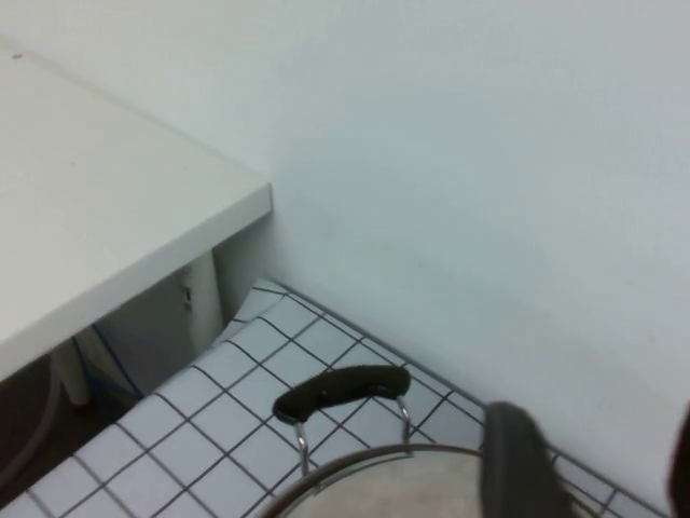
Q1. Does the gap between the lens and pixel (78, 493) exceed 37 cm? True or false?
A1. true

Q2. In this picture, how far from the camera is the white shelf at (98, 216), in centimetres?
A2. Its depth is about 58.2 cm.

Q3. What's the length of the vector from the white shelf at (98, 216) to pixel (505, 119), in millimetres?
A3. Around 360 mm, point to point.

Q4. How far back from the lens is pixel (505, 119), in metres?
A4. Roughly 0.427 m.

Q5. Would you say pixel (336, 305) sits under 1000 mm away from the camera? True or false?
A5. true

